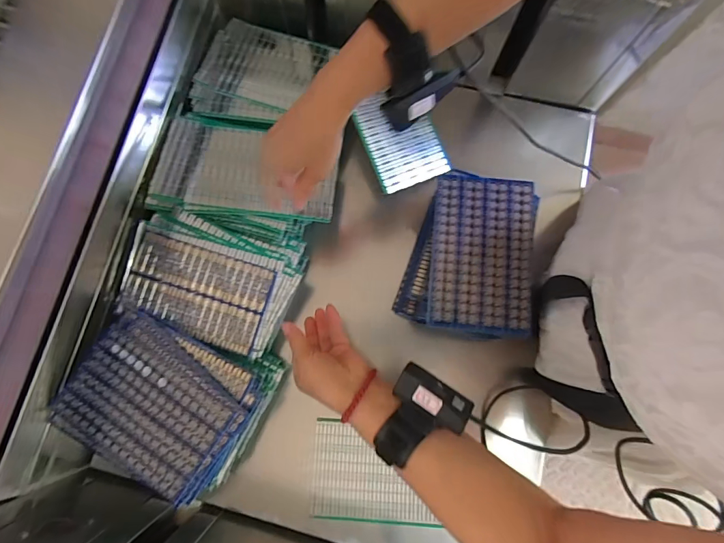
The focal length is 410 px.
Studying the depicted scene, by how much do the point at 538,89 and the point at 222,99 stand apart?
46.5 cm

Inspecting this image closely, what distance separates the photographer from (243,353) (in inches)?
20.11

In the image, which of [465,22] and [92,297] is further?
[92,297]

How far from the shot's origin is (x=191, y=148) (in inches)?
21.54

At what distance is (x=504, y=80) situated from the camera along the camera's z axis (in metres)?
0.638

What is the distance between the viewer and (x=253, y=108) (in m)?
0.568

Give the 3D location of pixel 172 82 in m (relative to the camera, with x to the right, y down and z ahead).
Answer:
(-0.265, -0.263, 0.560)

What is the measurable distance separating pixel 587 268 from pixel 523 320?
8.9cm

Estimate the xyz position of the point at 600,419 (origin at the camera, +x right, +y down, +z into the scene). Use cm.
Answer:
(23.2, 14.5, 41.1)

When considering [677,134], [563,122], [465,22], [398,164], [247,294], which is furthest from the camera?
[563,122]

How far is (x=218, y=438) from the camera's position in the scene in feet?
1.481

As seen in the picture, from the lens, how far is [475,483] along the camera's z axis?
1.181 feet

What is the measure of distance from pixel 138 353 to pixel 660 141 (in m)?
0.531

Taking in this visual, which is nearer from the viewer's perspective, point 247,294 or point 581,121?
point 247,294

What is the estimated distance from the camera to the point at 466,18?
33.6 cm

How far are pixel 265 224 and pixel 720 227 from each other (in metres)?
0.446

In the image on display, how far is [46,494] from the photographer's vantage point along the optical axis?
1.527ft

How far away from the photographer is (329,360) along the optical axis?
428 millimetres

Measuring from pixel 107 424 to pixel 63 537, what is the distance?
108 mm

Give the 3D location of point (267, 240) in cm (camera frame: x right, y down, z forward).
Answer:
(-12.9, -4.2, 54.9)

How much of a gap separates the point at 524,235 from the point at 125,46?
513mm

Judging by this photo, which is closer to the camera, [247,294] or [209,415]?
[209,415]

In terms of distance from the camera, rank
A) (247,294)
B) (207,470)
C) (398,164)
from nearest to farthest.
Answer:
(207,470)
(247,294)
(398,164)
